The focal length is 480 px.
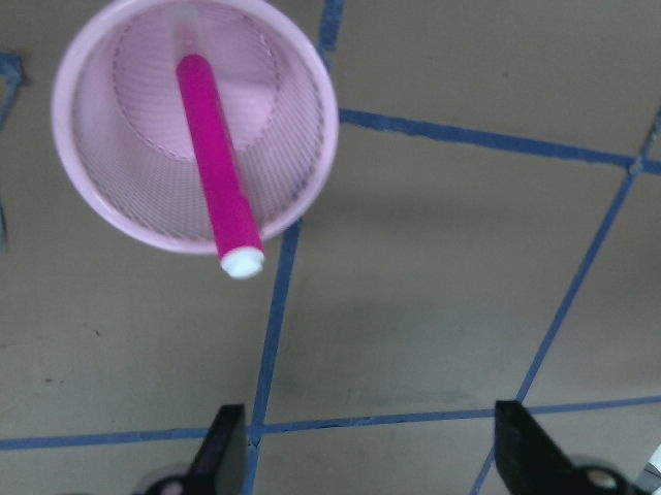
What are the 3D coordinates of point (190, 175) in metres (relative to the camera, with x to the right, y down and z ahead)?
(-0.069, -0.035, 0.233)

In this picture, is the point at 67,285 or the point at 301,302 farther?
the point at 301,302

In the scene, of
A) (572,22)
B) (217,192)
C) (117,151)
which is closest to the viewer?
(217,192)

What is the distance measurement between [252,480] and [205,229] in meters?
0.29

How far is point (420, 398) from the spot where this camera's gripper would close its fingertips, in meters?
0.26

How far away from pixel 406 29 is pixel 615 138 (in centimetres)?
17.2

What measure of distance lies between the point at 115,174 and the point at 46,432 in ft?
0.78

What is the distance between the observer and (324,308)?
1.086 ft

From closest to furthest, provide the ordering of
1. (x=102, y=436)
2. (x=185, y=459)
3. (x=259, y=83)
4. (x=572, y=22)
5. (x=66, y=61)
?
(x=66, y=61), (x=259, y=83), (x=572, y=22), (x=102, y=436), (x=185, y=459)

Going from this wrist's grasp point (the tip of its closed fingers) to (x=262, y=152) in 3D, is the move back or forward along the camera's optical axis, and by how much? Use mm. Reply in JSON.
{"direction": "forward", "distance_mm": 66}

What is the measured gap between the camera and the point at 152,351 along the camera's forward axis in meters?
0.31

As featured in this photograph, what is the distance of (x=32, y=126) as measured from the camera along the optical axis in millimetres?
232

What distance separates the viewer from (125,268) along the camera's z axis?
0.28 m

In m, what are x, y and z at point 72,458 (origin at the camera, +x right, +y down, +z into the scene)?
(-0.184, 0.150, 0.339)

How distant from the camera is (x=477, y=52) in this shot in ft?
0.89

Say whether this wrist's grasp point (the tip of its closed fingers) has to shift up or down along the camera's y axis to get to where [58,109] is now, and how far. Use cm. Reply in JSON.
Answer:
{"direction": "up", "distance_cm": 9.9}

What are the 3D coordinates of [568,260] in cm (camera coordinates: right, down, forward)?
(18.1, 1.0, 36.8)

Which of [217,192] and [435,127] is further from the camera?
[435,127]

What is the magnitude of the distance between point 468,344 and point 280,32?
305 mm

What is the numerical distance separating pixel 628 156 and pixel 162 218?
314mm

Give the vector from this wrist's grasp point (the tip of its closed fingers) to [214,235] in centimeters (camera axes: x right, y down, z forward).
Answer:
(-5.3, -6.2, 0.8)

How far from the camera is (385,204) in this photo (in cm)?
30.3

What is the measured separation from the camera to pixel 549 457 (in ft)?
0.38

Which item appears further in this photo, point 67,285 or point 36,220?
point 67,285

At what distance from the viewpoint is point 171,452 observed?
0.36 meters

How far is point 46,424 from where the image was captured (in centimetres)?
31.9

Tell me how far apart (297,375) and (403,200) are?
152 mm
